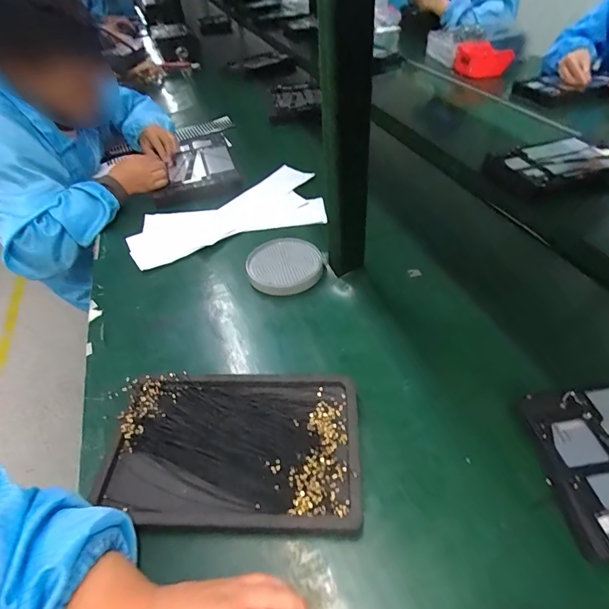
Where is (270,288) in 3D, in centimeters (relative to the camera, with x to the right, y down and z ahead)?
(-4.9, -2.3, 56.4)

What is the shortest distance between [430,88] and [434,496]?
1469 mm

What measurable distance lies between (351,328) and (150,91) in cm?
114.0

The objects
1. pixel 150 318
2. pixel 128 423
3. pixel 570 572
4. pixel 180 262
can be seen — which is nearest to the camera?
pixel 570 572

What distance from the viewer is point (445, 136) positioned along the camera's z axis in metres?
1.623

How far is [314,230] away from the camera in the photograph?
668 mm

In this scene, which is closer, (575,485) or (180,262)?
(575,485)

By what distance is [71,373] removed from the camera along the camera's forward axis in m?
1.573

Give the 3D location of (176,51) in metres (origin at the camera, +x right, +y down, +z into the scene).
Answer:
(-0.433, -0.855, 1.328)

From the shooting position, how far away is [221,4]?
202.4cm

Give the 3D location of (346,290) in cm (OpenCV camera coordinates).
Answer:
(6.0, -2.0, 55.5)

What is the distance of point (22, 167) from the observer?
0.737 meters

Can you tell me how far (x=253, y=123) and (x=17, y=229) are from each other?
1.954 feet

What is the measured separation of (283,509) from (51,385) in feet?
5.036

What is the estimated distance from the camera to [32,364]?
1.550 metres

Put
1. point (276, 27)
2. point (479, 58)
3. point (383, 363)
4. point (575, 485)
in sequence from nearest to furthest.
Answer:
point (575, 485)
point (383, 363)
point (479, 58)
point (276, 27)

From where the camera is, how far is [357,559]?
1.076ft

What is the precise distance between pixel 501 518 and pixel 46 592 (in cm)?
34.6

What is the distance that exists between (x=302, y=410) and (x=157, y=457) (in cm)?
15.1

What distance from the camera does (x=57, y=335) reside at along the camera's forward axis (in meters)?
1.583

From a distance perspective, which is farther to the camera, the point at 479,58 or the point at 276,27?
the point at 276,27

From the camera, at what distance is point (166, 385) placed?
44.0 centimetres

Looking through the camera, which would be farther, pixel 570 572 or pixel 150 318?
pixel 150 318
